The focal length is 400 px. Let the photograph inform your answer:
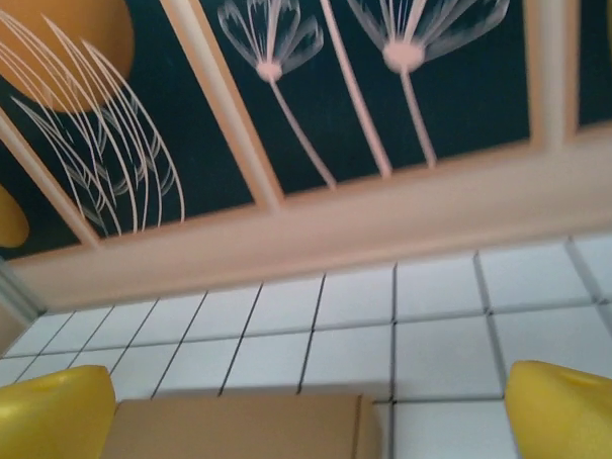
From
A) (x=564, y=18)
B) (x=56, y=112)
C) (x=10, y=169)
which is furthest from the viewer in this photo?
(x=10, y=169)

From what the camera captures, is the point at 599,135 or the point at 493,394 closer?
the point at 493,394

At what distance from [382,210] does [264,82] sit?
0.221m

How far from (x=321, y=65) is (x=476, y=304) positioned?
31.4 cm

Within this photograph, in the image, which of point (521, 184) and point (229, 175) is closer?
point (521, 184)

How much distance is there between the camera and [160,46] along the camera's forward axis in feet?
1.530

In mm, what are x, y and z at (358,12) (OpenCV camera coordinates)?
(53, -221, 409)

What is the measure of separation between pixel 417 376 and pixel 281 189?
0.954 feet

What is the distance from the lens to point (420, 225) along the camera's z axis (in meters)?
0.536

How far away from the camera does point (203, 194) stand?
22.76 inches

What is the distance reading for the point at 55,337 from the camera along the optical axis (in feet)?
2.256

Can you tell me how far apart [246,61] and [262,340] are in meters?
0.337

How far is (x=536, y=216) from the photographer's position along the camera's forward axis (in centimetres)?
49.7

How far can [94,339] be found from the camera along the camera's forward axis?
0.638 metres

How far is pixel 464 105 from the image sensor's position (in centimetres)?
44.2

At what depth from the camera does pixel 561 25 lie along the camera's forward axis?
38.4 centimetres

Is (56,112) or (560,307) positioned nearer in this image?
(560,307)

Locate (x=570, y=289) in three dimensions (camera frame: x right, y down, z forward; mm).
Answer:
(270, 62, 409)

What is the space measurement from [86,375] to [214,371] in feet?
1.427

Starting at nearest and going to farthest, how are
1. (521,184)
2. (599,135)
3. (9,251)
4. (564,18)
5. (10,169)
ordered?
(564,18), (599,135), (521,184), (10,169), (9,251)

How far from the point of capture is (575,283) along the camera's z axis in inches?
16.26

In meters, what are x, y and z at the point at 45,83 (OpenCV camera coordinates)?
(-0.346, -0.194, 0.522)

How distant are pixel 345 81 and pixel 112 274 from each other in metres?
0.539
